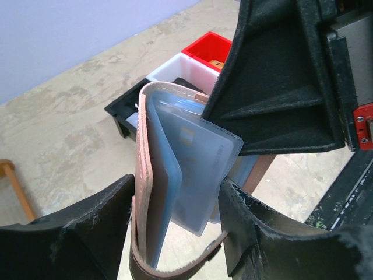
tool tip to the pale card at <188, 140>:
3.3 centimeters
